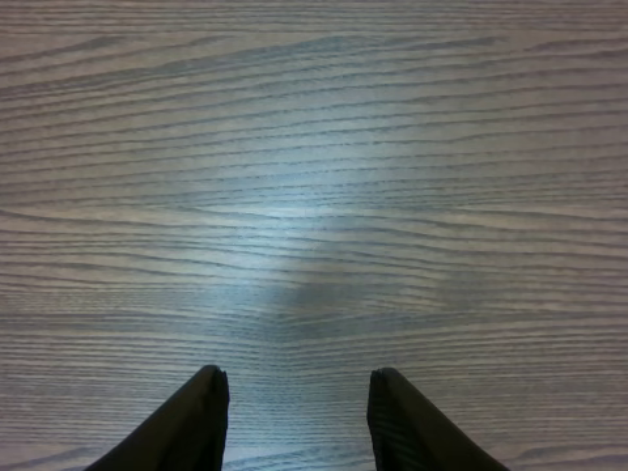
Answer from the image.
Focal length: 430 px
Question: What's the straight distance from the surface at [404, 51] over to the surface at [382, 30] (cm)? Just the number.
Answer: 2.1

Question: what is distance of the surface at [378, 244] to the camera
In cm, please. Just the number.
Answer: 29.2

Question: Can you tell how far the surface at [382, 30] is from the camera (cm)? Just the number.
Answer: 29.5

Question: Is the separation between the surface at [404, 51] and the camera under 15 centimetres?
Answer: no

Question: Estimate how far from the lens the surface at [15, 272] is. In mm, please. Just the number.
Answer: 282

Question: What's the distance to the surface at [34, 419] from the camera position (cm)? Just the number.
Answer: 28.1

